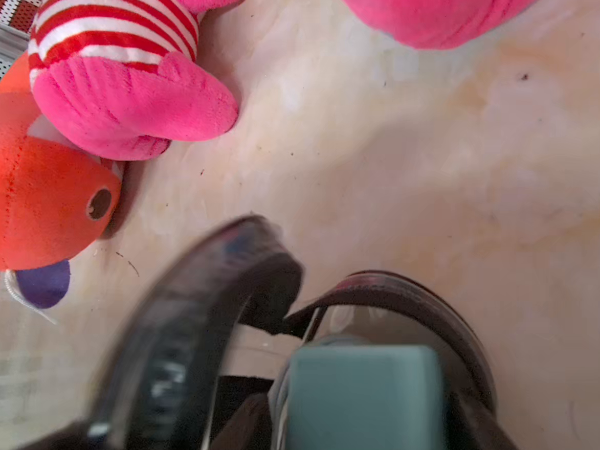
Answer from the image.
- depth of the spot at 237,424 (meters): 0.087
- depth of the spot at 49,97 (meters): 0.204
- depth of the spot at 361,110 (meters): 0.148
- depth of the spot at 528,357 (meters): 0.090
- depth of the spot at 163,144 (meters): 0.260
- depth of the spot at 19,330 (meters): 0.443
